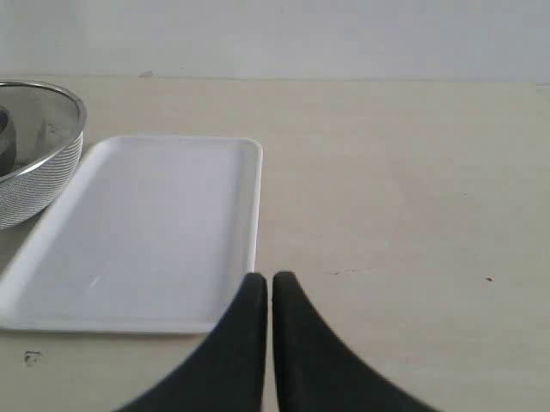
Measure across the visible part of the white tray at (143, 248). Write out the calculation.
Actual size ≈ 18.8 cm
Edge pixels: (34, 231), (255, 236)
Size in pixels = √((255 − 34)² + (236 − 231)²) = 221 px
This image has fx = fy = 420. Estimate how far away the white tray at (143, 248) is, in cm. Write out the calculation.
Depth = focal length × actual size / size in pixels = 420 × 18.8 / 221 = 35.7 cm
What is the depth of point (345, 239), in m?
0.371
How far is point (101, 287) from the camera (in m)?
0.329
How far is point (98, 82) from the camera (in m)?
0.643
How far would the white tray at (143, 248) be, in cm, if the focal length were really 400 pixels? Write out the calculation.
Depth = focal length × actual size / size in pixels = 400 × 18.8 / 221 = 34.0 cm
